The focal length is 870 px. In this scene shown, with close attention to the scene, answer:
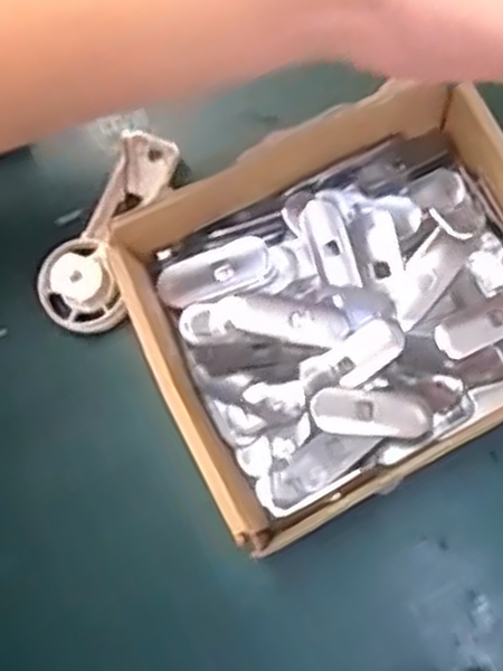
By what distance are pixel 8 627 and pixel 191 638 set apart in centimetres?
7.4

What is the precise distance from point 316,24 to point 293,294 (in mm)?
149

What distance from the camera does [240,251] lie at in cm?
40.6

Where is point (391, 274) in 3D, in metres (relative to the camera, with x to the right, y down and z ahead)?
(0.063, -0.028, 0.388)

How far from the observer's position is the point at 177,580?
392mm

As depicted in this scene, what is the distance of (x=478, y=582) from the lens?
1.237 ft

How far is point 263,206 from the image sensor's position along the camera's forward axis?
0.387 m

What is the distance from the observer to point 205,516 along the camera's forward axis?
15.65 inches

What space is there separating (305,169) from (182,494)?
0.152 m

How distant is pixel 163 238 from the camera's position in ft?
1.260

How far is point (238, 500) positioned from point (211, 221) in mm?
118

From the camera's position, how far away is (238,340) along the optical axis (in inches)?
15.15

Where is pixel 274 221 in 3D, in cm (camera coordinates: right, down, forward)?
(1.1, -5.2, 38.9)

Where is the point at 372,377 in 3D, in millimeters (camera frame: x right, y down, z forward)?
(54, 17, 383)

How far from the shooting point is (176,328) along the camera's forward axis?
1.259 feet

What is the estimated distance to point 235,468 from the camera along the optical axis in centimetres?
37.9
